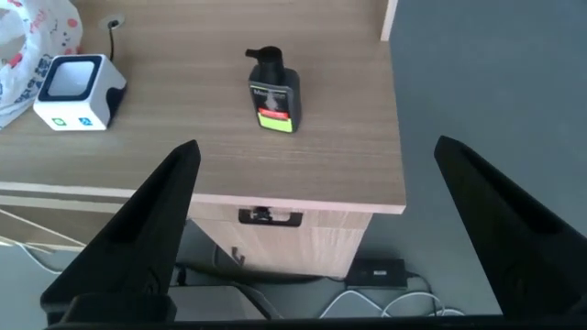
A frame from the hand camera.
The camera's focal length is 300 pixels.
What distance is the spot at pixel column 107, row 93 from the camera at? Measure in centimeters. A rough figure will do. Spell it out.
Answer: forty-nine centimetres
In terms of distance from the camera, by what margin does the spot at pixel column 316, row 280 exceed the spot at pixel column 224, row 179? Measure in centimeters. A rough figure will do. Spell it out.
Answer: sixty centimetres
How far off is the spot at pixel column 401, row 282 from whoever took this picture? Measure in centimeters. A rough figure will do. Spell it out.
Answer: ninety-seven centimetres
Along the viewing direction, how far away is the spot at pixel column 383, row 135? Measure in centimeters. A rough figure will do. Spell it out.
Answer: forty-six centimetres
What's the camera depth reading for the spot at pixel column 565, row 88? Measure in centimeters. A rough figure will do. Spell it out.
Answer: one hundred thirty centimetres
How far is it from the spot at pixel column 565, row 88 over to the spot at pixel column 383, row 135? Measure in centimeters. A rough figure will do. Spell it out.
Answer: one hundred thirty-seven centimetres
